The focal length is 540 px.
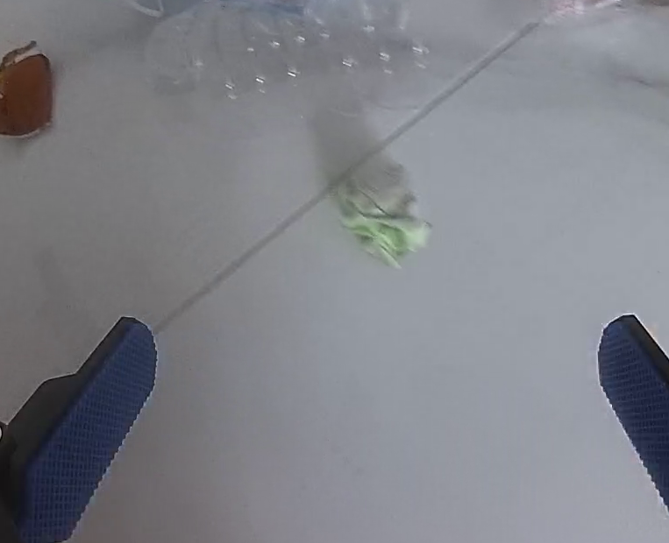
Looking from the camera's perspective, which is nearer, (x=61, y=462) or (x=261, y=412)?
(x=61, y=462)

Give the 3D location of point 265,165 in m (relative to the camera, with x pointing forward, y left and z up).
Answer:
(0.251, 0.033, 0.049)

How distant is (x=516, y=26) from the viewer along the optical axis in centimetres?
23.8

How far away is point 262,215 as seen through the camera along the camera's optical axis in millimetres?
245

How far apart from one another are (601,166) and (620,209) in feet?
0.070

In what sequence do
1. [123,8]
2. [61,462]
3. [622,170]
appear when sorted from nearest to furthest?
[61,462] → [622,170] → [123,8]

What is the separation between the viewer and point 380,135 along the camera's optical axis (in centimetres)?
24.1

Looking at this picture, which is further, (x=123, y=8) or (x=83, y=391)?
(x=123, y=8)

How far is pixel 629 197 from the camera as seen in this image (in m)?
0.208

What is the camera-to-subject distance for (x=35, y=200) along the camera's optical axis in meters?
0.282

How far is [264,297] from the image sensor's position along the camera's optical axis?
0.236 meters

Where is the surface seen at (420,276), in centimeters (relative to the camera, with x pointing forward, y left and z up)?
(22.3, -3.5, -0.2)

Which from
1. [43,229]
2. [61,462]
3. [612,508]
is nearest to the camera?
[61,462]

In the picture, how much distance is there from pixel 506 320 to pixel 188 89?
0.651ft

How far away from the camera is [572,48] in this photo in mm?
228

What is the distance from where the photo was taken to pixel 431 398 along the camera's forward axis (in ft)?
0.692

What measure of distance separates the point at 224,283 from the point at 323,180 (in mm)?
65

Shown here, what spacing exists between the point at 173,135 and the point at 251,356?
0.401 feet

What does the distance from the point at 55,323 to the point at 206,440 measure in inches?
4.12

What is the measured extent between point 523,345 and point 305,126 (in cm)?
14.1

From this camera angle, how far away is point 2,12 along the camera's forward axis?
0.342 metres

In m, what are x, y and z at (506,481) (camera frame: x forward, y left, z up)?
(0.196, -0.065, -0.086)

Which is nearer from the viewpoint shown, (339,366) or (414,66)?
(339,366)
